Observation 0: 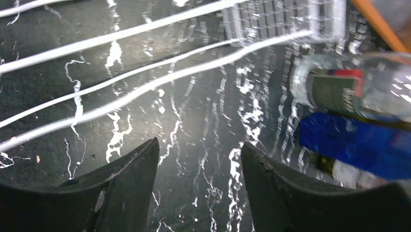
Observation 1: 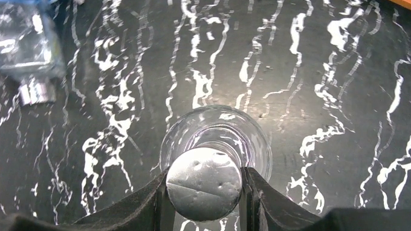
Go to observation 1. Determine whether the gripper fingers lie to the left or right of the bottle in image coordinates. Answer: right
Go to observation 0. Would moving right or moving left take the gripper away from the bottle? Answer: left
